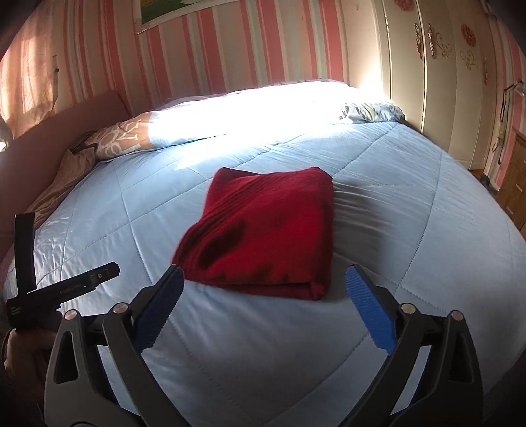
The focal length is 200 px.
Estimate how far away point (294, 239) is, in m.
0.238
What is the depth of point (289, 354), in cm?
18.2
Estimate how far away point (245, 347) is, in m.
0.195
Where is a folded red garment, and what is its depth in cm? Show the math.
Location: (263, 233)
Endpoints: (190, 226), (333, 234)
Size in pixels = sqrt((333 - 190)^2 + (234 - 226)^2) = 143 px
Actual size: about 19.3 cm
Depth = focal length * actual size / size in pixels = 200 * 19.3 / 143 = 27.0 cm
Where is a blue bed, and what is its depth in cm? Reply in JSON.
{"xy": [411, 230], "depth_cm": 28.9}
